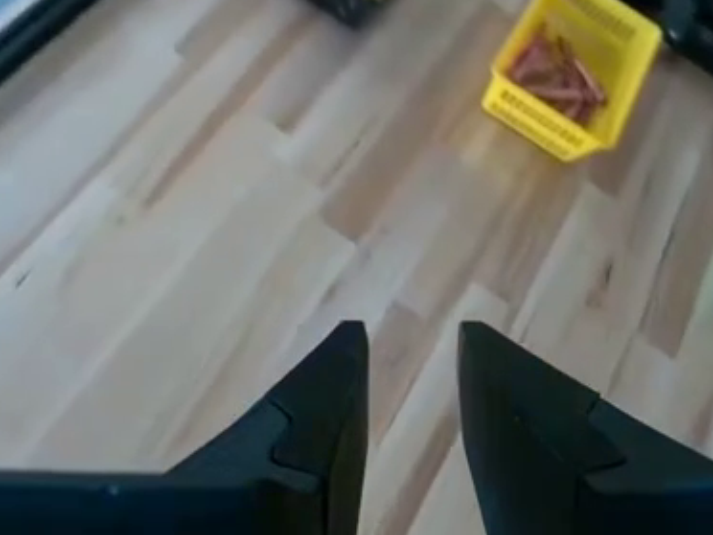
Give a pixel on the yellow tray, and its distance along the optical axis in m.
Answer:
(566,64), 0.554 m

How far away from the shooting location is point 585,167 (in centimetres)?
53.7

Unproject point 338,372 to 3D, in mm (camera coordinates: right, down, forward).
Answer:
(-2, 14, 82)

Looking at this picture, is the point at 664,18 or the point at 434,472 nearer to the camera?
the point at 434,472

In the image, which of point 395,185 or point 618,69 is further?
point 618,69

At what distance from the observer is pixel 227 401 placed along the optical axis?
40.8 centimetres

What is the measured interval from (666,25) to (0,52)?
57.4cm

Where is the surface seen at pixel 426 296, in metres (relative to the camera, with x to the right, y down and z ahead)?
(0.052, 0.021, 0.464)

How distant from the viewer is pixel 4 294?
39.6 cm

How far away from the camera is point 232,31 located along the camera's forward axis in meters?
0.496

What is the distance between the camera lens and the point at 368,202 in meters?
0.477

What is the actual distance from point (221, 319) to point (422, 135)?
0.729 ft

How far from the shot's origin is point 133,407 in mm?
393

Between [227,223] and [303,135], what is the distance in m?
0.096

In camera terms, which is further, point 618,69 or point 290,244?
point 618,69

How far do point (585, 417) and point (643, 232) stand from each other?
51.1cm

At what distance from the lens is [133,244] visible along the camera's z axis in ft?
1.396

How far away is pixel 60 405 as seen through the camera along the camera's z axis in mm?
384
